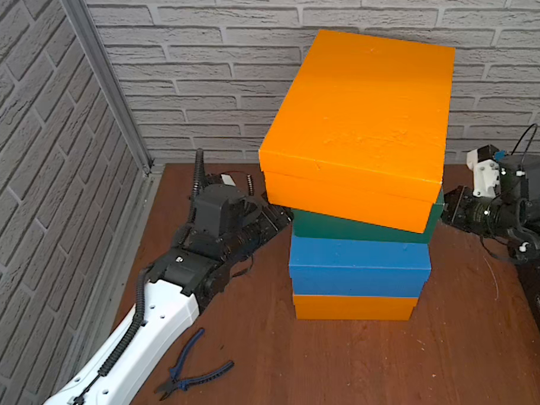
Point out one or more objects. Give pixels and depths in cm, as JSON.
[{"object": "blue handled pliers", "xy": [165, 391], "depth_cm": 83.1}]
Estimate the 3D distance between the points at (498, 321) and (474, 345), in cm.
8.2
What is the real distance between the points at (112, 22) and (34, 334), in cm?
66.8
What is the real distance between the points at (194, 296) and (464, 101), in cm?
88.3
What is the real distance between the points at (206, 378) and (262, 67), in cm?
71.0
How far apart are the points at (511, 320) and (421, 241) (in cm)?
34.6
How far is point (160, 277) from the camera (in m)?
0.531
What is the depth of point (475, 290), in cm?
98.2
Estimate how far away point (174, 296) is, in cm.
51.1
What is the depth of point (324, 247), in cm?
76.8
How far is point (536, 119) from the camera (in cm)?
116.6
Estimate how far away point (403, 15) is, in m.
0.944
